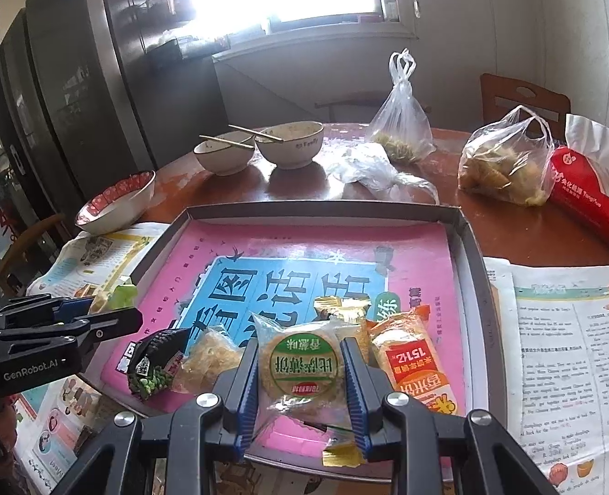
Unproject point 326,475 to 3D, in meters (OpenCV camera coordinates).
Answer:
(0.010, 0.105, 0.099)

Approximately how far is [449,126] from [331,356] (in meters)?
1.274

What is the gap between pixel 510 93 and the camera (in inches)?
28.74

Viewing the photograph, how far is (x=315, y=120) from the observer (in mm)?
1215

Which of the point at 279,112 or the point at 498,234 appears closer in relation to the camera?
the point at 498,234

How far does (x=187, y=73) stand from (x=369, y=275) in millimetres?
1152

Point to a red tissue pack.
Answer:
[591,191]

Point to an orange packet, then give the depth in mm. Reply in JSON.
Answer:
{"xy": [415, 373], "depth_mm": 137}

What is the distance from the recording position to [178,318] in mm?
227

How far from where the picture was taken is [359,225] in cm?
27.8

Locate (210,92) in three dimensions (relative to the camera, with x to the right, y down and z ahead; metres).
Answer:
(-0.426, -0.724, 1.109)

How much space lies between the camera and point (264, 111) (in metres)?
1.238

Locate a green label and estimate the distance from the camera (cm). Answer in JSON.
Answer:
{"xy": [302, 359], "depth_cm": 9.9}

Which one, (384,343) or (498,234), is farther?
(498,234)

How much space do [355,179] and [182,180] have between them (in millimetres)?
354

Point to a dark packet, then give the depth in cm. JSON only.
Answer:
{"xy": [153, 359], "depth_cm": 16.2}

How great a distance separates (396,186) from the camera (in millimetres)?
301

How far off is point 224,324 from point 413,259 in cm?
16.9

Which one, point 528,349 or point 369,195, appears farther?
point 369,195

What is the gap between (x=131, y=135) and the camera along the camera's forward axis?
744 mm

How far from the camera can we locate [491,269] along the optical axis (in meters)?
0.221
